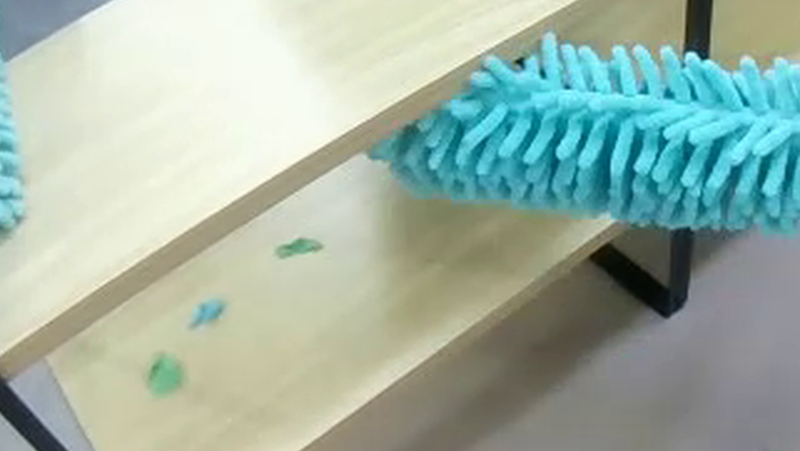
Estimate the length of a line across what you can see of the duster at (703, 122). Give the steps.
True span ≈ 7.7 cm
Edges: (693, 227), (710, 64)
Span in the image = √((710 - 693)² + (227 - 64)²) = 164 px
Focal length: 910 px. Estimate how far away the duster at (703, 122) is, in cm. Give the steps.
Distance from the camera = focal length × true span / span in the image = 910 × 7.7 / 164 = 42.7 cm
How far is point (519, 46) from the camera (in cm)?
41.5
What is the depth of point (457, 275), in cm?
55.3
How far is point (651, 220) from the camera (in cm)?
43.2
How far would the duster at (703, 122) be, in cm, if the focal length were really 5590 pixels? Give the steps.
Distance from the camera = focal length × true span / span in the image = 5590 × 7.7 / 164 = 262.5 cm
